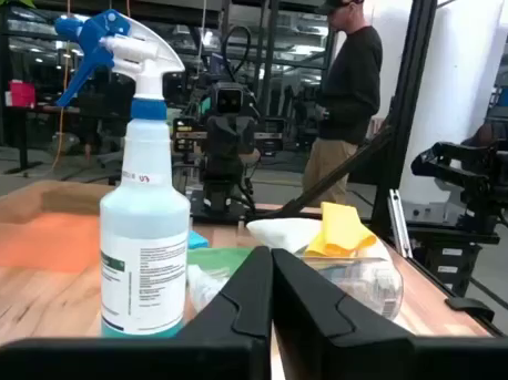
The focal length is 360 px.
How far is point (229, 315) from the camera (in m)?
0.06
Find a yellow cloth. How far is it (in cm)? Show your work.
Location: (345, 237)
Opposite edges: (321, 230), (376, 239)
Span in the image = sqrt((376 - 321)^2 + (239 - 230)^2) = 56 px
Real span: about 9.1 cm
Distance = focal length * real span / span in the image = 360 * 9.1 / 56 = 58.5 cm
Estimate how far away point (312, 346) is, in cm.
6.5
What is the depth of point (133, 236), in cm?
32.2
